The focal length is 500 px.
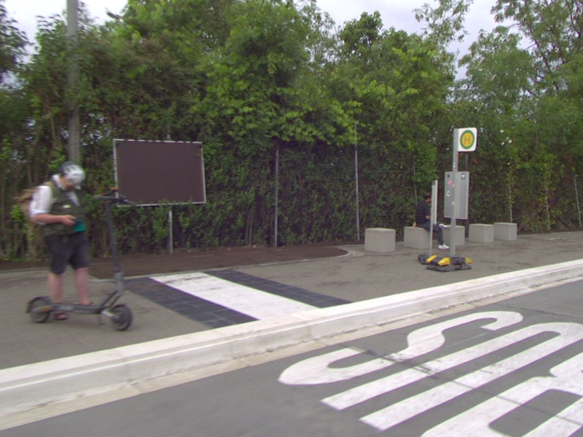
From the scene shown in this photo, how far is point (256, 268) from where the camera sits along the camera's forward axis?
332 inches

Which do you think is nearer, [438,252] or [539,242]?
[438,252]

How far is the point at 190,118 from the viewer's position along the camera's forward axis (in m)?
11.1

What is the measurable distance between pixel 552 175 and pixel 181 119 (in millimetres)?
15099

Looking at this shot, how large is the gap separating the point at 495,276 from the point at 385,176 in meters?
6.60

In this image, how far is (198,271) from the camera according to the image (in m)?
8.10

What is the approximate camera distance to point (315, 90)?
14218mm

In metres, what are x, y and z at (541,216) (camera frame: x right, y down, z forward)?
(9.38, -0.10, 18.70)

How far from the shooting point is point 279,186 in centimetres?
1157

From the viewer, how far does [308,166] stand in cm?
1233

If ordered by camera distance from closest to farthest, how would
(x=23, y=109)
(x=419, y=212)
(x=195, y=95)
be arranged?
(x=23, y=109) < (x=195, y=95) < (x=419, y=212)

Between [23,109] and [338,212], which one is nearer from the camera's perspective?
[23,109]

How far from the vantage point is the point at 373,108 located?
13603 mm

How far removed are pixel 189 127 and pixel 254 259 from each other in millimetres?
3379

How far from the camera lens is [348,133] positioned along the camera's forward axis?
12.7m

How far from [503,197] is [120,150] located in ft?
43.8

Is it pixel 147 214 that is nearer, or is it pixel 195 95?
pixel 147 214

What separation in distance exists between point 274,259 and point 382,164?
6.11 m

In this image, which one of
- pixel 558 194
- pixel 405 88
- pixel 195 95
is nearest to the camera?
pixel 195 95

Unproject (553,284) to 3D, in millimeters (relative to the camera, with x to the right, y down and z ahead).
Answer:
(4456, 1073, 8521)

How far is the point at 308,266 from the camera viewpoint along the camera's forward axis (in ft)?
29.2

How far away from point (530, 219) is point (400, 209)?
6816 millimetres

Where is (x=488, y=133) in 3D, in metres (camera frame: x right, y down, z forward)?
(6.55, -2.73, 16.39)
